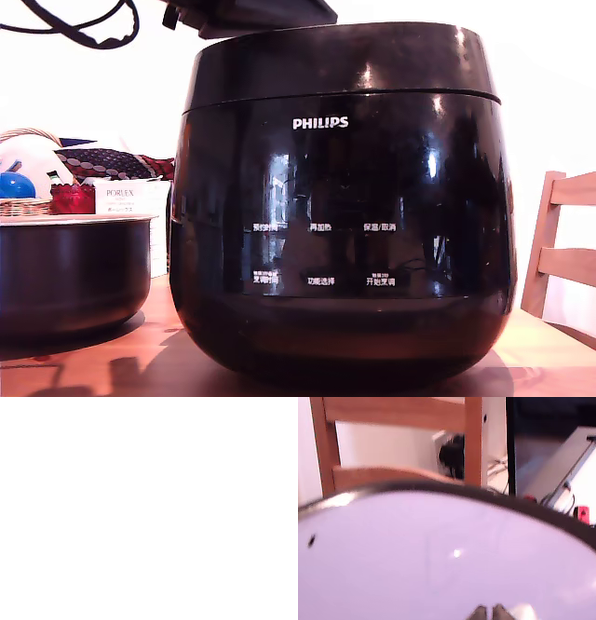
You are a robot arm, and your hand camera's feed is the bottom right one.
Operator: Find the depth of the spot at (x=326, y=442). Give it in meters.
Robot: 0.768 meters or so.
Operator: Tell me the distance from the viewpoint to the spot at (x=321, y=409). Give it in meters.
Robot: The spot at (x=321, y=409) sits about 0.748 meters away.
Operator: Estimate the distance between the camera and the spot at (x=333, y=499). Give it in meters.
Robot: I'd say 0.329 meters.
Operator: Can you tell if the spot at (x=384, y=419) is more than 1 meter away from the camera?
Robot: No.
Operator: Range to the spot at (x=367, y=476)? Give it in meters.
Robot: 0.764 meters, roughly.
Operator: How far away does the spot at (x=385, y=408) sit from the point where this was shot? Give it in meters.
Robot: The spot at (x=385, y=408) sits about 0.699 meters away.
